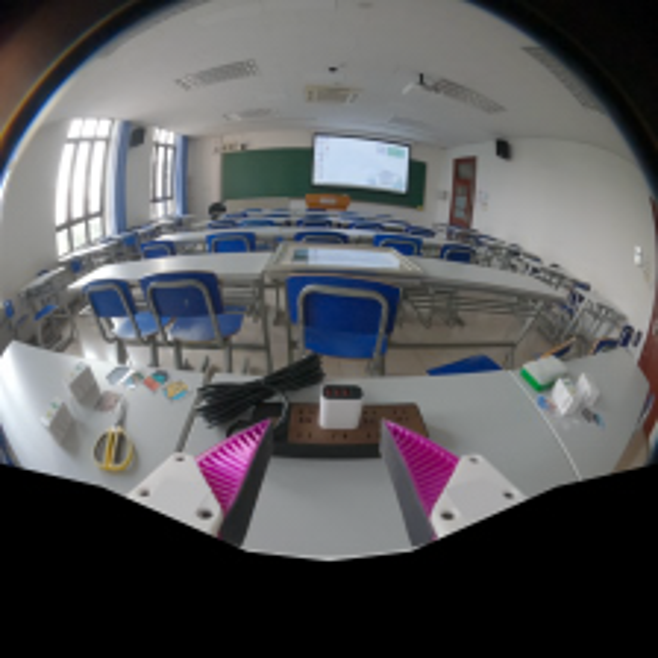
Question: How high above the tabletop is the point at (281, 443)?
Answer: Approximately 3.0 cm

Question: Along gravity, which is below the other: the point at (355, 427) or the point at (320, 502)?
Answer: The point at (320, 502)

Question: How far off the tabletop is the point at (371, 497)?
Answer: Approximately 0.0 cm

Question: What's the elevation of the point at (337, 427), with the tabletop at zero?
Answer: Approximately 3.3 cm

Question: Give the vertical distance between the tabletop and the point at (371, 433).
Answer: Approximately 3.2 cm

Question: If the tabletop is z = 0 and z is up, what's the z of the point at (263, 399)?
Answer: Approximately 3.6 cm

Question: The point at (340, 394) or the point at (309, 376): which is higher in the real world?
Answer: The point at (340, 394)

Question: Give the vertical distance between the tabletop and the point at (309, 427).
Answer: Approximately 3.2 cm

